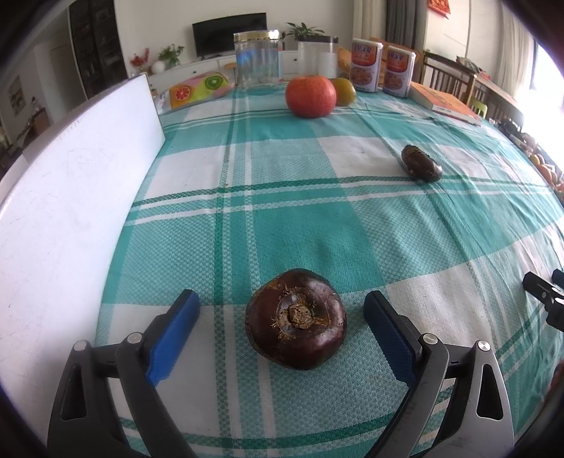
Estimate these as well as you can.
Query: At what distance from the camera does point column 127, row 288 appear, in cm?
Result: about 11.8 cm
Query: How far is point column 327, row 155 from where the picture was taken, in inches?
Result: about 7.8 in
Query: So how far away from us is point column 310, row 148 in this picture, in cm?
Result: about 20.6 cm
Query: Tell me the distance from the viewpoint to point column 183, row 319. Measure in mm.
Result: about 89 mm
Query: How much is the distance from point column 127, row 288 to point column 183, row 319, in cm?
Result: about 6.6 cm
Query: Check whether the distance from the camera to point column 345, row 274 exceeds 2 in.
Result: yes
